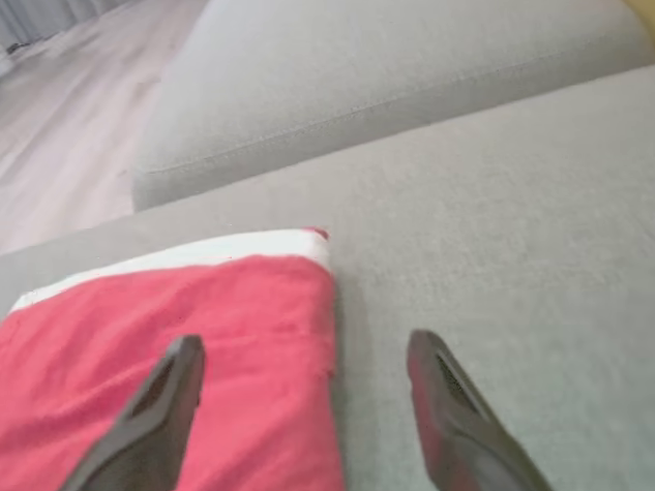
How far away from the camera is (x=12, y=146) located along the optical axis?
195.8 cm

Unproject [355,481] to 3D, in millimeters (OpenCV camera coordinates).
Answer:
(10, 84, 174)

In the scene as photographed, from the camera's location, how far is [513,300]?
0.714 ft

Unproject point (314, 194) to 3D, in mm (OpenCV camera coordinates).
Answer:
(-9, -32, 335)

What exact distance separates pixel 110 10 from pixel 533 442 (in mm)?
4003

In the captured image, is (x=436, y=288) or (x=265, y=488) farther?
(x=436, y=288)

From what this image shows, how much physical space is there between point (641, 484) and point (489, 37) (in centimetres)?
44.8

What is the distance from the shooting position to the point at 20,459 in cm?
17.9

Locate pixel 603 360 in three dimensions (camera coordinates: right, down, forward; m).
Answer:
(0.100, 0.042, 0.186)

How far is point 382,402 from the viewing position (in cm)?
19.6

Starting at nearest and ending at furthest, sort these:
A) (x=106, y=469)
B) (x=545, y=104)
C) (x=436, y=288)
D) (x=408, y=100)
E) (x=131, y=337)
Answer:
(x=106, y=469)
(x=131, y=337)
(x=436, y=288)
(x=545, y=104)
(x=408, y=100)

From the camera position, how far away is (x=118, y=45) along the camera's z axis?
2.634 meters

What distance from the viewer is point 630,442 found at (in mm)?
162

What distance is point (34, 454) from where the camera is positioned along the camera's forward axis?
0.588ft

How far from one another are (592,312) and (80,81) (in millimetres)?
2590

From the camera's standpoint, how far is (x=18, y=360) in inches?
8.36

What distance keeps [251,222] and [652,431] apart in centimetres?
23.7

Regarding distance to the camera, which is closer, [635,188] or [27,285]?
[635,188]

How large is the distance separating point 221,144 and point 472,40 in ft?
0.860

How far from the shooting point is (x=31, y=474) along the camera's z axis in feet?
0.571

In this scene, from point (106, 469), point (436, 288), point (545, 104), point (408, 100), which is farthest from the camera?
point (408, 100)

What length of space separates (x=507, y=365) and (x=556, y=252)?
0.214 ft

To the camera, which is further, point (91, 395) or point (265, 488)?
point (91, 395)
